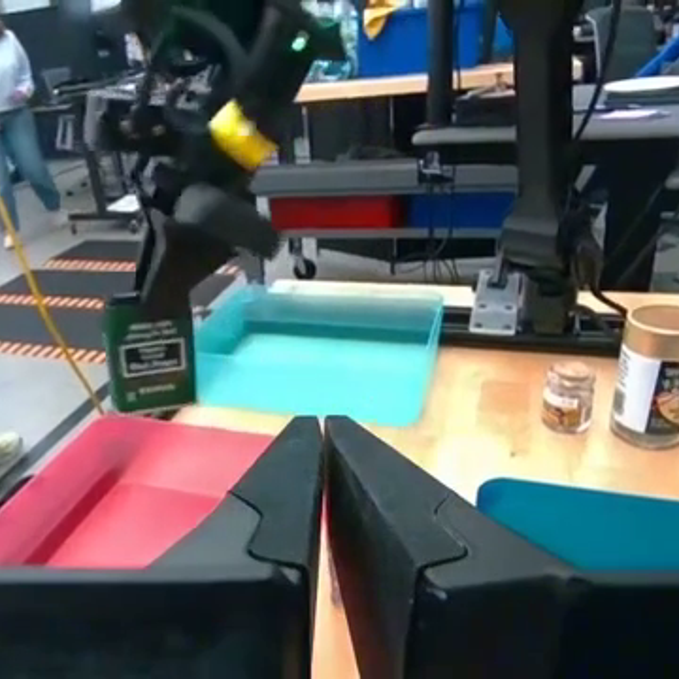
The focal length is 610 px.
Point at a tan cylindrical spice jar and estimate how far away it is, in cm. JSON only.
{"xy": [668, 331], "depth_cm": 47.0}
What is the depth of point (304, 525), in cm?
6.8
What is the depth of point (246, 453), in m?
0.49
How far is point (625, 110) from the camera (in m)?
1.09
